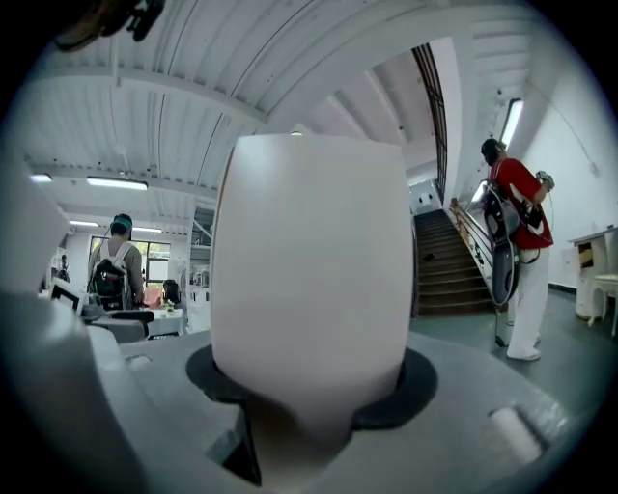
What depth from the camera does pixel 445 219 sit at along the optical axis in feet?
12.228

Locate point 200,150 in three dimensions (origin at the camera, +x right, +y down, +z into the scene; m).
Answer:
(-1.627, -1.452, 1.597)

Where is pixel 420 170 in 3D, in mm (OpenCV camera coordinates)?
(4870, -3509, 5171)

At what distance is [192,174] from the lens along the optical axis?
2030 millimetres

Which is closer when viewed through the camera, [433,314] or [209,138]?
[209,138]

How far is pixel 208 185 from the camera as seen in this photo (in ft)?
8.036

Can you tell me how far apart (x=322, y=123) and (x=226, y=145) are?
494.2 centimetres

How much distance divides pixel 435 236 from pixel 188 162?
18.859 feet

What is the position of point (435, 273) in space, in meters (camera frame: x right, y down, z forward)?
(2.422, 0.485, 2.346)

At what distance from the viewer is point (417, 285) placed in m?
2.316

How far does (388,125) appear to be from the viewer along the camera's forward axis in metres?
4.666

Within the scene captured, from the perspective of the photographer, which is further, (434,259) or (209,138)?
(434,259)

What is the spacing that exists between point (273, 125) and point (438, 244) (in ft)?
13.694

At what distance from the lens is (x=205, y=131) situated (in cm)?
133.4

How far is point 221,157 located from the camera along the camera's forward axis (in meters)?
1.845

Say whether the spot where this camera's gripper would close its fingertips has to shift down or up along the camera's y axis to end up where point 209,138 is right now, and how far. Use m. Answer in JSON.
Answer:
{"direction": "up", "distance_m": 1.541}

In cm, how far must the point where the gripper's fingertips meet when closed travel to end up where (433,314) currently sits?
268.3

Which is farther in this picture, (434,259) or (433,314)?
(434,259)

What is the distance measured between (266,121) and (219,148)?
0.886 meters

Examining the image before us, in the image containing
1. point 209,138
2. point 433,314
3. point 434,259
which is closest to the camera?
point 209,138

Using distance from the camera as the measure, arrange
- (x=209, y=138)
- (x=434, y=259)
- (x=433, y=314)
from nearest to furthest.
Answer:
(x=209, y=138), (x=433, y=314), (x=434, y=259)

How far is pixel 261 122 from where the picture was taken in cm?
126.3

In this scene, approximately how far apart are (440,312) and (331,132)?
22.626 ft

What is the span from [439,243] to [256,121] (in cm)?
440.4

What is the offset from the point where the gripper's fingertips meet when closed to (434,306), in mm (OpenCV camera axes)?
(1914, 843, 1687)

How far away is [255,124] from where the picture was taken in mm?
1287
